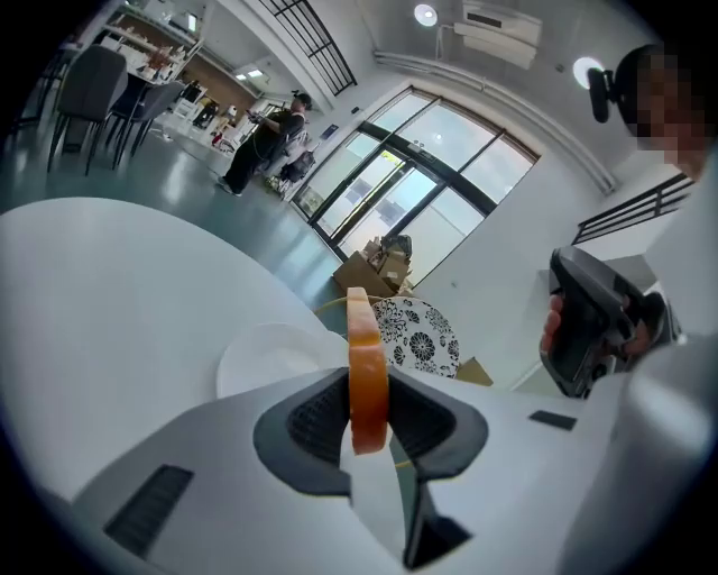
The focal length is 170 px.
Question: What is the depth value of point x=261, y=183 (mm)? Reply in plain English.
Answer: In camera coordinates, point x=261, y=183 has a depth of 3198 millimeters.

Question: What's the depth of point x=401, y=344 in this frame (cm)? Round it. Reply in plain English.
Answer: The camera is separated from point x=401, y=344 by 60 centimeters.

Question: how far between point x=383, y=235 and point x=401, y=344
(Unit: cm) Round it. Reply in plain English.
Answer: The vector from point x=383, y=235 to point x=401, y=344 has a length of 270 centimeters.

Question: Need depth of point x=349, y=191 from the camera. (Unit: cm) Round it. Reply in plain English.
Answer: Along the camera's viewing axis, point x=349, y=191 is 326 centimeters out.

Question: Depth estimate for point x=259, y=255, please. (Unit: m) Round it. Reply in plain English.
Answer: Seen from the camera, point x=259, y=255 lies at a depth of 1.64 meters.

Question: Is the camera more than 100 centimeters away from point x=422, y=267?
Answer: Yes.

